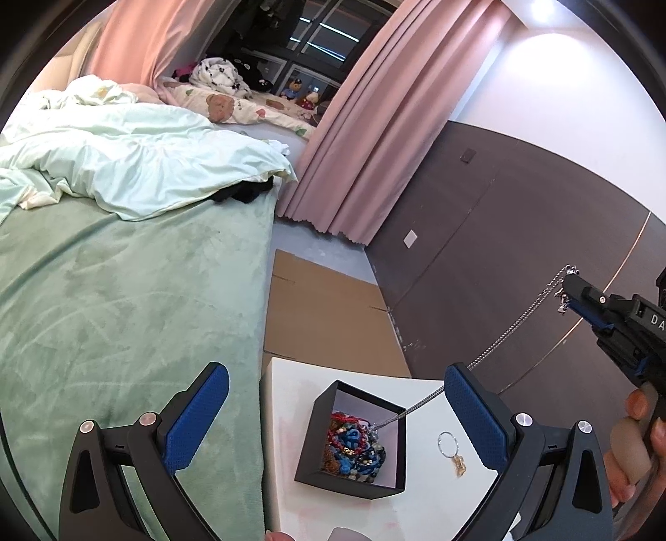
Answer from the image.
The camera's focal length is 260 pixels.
distance camera the white tabletop near (287, 416)
Use mm. Answer in a sentence.
=> The camera is 273 mm from the white tabletop near (287, 416).
How far off is the surface at (459, 395) from whoever took this picture? Use mm. Tell me briefly.
=> Roughly 89 mm.
Which is closer to the camera if you compare the surface at (550, 324) and the surface at (411, 149)? Answer in a sentence.
=> The surface at (550, 324) is in front.
Estimate the distance between the camera and the surface at (463, 214). Use mm. Answer in a sentence.
=> It's 1103 mm away.
Give the depth of the surface at (289, 214) relative to the camera. Use mm. Tell me briefly.
=> Close to 1597 mm.
Guess how far the surface at (525, 225) is from the lens. Use mm. Answer in a sentence.
=> It's about 775 mm away.
